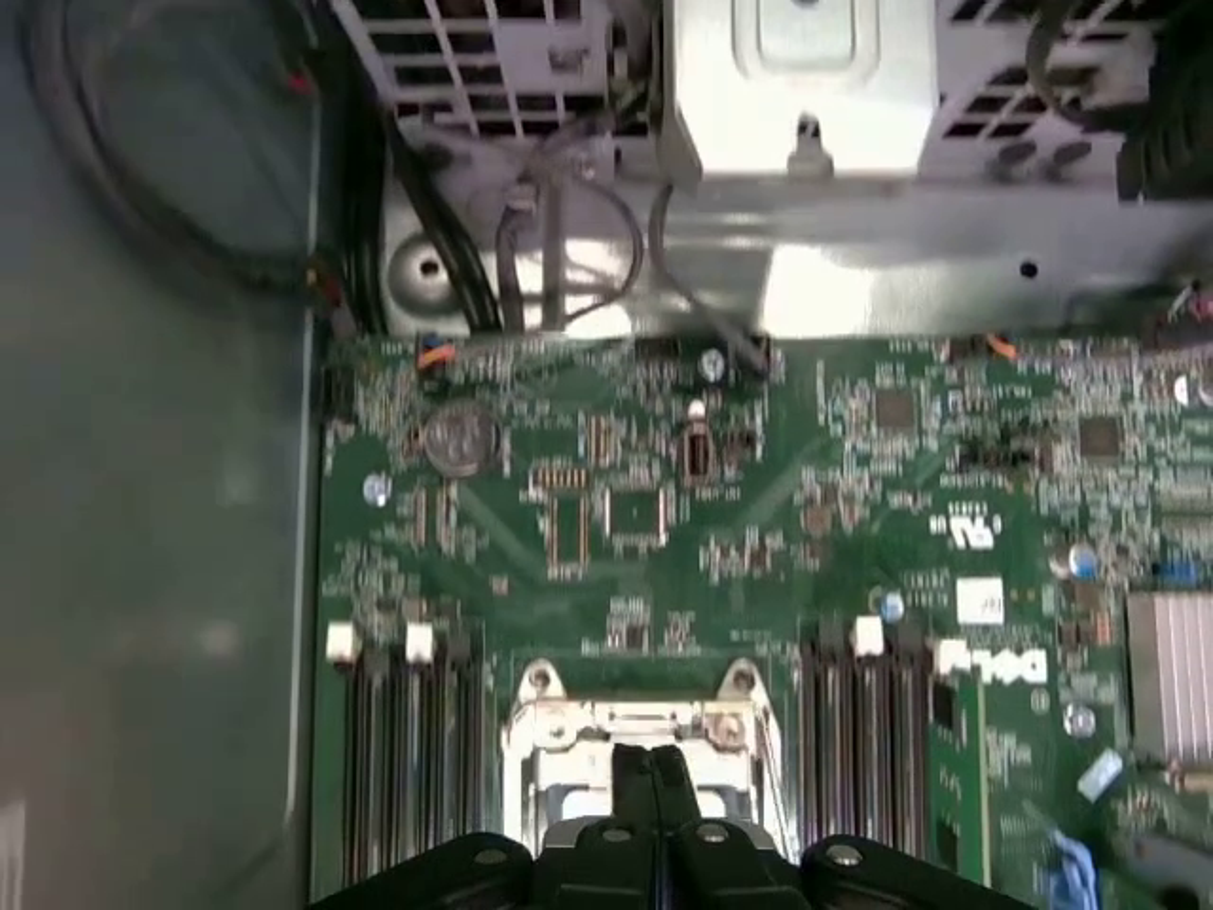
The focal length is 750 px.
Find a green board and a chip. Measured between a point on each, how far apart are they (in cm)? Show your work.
Green board: pixel (641, 516), depth ≈ 21.0 cm
Chip: pixel (895, 402), depth ≈ 21.3 cm
Gap across the image ≈ 7.9 cm
Depth gap = 21.3 − 21.0 = 0.3 cm
Distance = √(gap across the image² + depth gap²) = √(7.9² + 0.3²) = 7.9 cm
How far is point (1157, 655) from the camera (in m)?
0.197
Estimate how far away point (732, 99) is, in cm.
13.4
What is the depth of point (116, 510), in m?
0.128
